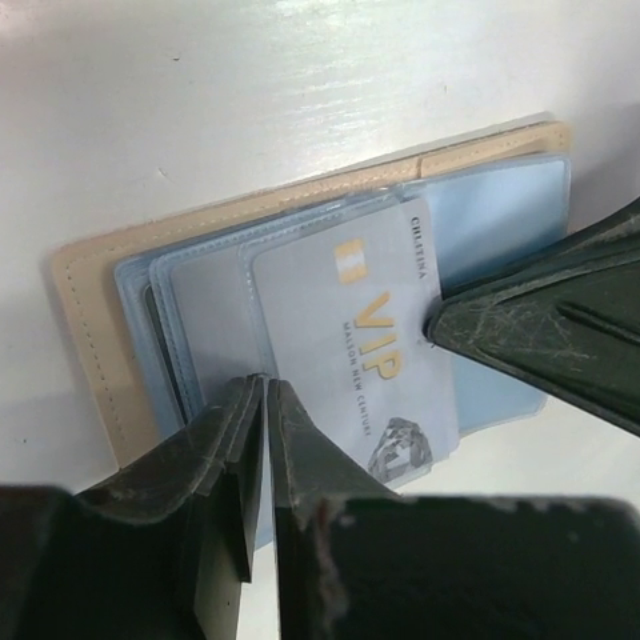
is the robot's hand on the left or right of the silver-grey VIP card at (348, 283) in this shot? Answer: left
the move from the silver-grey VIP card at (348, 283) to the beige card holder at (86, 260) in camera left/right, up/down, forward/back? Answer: left by 0.062 m, up by 0.004 m, back by 0.020 m
